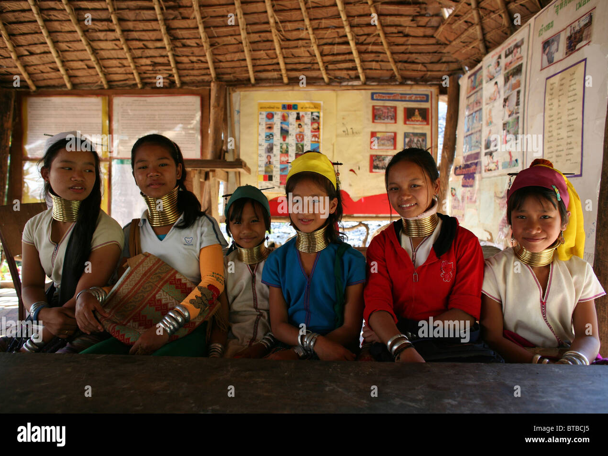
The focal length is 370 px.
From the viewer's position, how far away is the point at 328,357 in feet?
5.24

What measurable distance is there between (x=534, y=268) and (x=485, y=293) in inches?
10.4

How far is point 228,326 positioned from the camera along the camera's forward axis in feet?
6.62

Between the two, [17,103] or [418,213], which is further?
[17,103]

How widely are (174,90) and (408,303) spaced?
15.3ft

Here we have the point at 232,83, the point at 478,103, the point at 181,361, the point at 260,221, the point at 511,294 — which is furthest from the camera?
the point at 232,83

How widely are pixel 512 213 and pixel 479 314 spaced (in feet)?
1.67

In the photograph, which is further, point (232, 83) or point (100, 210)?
point (232, 83)

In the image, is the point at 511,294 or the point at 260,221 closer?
the point at 511,294

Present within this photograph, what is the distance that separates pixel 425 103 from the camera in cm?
494

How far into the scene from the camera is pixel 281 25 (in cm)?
442

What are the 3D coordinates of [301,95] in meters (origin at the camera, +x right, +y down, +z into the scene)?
(-0.03, -1.82, 5.08)

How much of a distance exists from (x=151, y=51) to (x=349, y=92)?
8.59 ft

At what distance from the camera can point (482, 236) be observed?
13.3ft

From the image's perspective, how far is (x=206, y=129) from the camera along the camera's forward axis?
5.15 meters

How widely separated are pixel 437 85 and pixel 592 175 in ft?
9.58

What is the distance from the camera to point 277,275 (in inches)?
76.1

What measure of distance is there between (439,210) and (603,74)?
2.54 meters

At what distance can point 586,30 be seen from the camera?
2492 mm

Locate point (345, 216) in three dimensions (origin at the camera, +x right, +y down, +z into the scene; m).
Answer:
(0.58, -0.16, 5.24)

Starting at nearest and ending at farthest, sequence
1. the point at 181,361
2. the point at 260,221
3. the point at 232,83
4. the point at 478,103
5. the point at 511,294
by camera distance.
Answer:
1. the point at 181,361
2. the point at 511,294
3. the point at 260,221
4. the point at 478,103
5. the point at 232,83

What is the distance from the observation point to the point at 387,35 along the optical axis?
175 inches

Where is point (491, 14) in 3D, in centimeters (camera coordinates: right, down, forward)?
(179, -204, 353)
